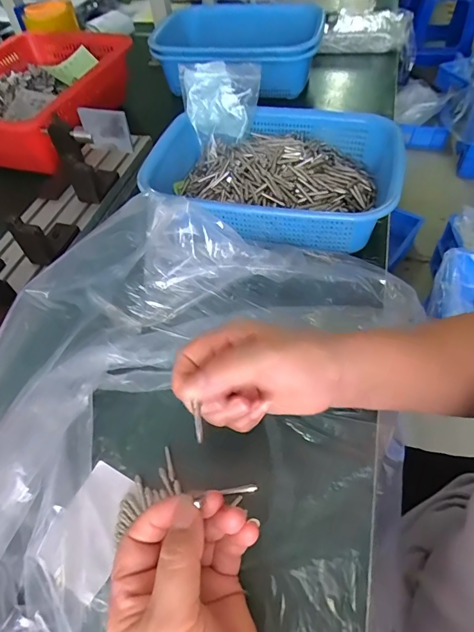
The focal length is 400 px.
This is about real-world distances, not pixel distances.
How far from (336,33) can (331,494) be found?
888 millimetres

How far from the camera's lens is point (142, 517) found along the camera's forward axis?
242 mm

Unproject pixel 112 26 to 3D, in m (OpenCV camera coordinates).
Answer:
(-0.279, -0.649, 0.887)

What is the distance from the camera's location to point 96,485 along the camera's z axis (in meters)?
0.314

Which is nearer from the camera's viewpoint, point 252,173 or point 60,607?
point 60,607

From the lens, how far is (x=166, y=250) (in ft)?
1.246

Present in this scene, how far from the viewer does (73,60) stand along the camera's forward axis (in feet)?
2.177

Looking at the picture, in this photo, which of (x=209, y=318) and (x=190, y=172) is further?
(x=190, y=172)

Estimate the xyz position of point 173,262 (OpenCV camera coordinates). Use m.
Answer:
(-0.060, -0.051, 0.377)

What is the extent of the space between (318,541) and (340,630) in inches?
1.86

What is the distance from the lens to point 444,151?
81.06 inches

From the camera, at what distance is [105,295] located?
37.1 cm

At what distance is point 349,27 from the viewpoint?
816mm

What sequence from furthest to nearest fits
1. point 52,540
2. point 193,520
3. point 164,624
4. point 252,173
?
point 252,173 > point 52,540 > point 193,520 > point 164,624

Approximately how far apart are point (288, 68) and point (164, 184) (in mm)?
319

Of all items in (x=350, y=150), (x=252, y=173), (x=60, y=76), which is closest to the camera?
(x=252, y=173)

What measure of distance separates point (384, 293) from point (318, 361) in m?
0.158

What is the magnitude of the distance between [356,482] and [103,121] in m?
0.474

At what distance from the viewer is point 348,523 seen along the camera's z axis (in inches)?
10.61

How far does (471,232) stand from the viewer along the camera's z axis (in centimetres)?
122.8

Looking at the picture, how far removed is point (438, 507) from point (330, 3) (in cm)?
115.1

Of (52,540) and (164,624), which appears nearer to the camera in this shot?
(164,624)

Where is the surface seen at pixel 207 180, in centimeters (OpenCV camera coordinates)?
(-3.8, -17.2, 50.1)
